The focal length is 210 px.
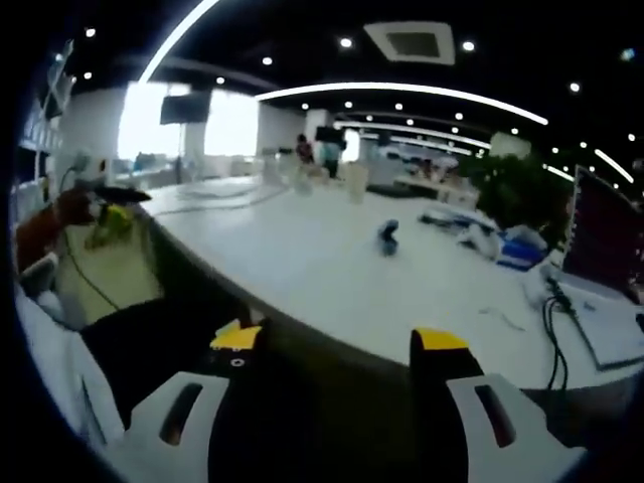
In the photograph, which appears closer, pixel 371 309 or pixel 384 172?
pixel 371 309

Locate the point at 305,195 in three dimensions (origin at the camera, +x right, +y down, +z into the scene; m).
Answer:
(-0.109, -0.147, 0.790)

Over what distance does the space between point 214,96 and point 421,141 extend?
5.436 m

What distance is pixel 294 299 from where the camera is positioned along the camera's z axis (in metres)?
0.226

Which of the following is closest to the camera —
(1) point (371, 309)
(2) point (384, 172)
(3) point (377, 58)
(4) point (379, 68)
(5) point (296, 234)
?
(1) point (371, 309)

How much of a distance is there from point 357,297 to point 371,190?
37.31 inches

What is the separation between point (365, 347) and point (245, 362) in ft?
0.415

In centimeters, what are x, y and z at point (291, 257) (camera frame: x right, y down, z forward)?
(-6.5, 3.4, 32.0)

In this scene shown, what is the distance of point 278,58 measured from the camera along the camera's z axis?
9.727ft

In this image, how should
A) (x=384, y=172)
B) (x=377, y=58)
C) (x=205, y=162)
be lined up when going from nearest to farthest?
1. (x=384, y=172)
2. (x=377, y=58)
3. (x=205, y=162)

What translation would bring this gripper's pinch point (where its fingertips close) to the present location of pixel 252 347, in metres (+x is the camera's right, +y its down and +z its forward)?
(-0.049, -0.004, -0.044)

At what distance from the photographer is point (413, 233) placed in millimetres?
503

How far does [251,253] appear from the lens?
0.312 meters

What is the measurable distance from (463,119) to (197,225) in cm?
631.1

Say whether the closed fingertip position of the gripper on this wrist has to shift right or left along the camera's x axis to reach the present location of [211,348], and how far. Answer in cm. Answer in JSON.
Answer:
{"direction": "left", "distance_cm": 6.9}

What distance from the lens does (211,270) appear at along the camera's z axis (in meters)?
0.258

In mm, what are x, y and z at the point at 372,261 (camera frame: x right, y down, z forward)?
(61, 42, 337)

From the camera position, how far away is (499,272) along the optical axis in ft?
1.091

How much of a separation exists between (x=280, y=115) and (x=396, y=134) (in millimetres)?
3285

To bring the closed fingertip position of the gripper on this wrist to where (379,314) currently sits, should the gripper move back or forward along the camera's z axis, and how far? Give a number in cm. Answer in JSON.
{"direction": "forward", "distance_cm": 8.8}

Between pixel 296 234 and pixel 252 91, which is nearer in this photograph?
pixel 296 234

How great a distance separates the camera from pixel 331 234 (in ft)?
1.400

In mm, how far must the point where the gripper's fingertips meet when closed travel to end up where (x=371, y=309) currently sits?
103

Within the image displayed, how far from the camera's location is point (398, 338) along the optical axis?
182mm

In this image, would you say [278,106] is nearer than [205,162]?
No

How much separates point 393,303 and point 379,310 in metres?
0.023

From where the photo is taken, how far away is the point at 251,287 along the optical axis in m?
0.233
